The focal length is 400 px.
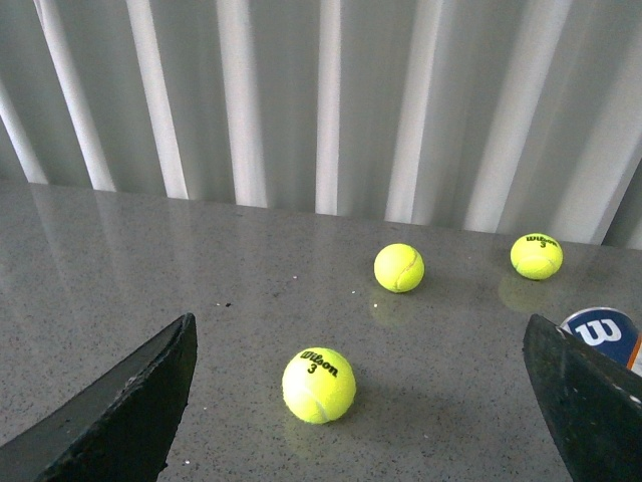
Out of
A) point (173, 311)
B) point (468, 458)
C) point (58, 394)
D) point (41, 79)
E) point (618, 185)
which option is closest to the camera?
point (468, 458)

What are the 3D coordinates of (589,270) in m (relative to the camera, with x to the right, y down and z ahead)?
(0.429, 0.038, 0.633)

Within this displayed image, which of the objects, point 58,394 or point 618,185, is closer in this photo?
point 58,394

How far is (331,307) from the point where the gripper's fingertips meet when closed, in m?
0.425

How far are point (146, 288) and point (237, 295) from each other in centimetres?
12.4

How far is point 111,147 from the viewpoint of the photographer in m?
0.779

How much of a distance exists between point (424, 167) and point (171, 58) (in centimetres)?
45.5

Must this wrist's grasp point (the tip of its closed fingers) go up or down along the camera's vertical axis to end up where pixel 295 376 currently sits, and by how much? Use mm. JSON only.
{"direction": "down", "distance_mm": 95}

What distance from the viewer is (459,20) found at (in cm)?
55.4

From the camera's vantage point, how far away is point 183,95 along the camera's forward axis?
27.04 inches

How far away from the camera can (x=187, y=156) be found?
0.746 metres

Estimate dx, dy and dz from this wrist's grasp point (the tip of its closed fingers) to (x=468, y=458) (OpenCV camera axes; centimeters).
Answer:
(12.4, 16.7, 25.3)

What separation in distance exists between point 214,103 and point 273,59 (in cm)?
13.7

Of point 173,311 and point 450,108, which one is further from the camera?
point 450,108

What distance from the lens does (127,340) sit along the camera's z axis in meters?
0.458

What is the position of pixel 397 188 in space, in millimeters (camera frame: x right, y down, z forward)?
(136, -104, 707)

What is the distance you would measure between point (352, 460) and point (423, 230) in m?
0.461

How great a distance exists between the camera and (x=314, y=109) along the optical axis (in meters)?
0.662

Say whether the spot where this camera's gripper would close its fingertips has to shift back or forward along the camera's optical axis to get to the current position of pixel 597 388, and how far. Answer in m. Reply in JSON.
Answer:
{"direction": "back", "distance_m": 0.026}

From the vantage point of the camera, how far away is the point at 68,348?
445mm

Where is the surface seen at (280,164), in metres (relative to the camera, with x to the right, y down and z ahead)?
(-0.073, -0.150, 0.724)

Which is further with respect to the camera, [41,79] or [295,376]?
[41,79]

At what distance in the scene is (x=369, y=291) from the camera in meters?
0.557

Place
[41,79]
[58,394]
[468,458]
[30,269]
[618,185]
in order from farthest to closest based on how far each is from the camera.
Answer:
1. [41,79]
2. [618,185]
3. [30,269]
4. [58,394]
5. [468,458]

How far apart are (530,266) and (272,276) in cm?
37.5

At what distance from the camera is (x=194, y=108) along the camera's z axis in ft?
2.318

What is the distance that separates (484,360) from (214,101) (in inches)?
22.98
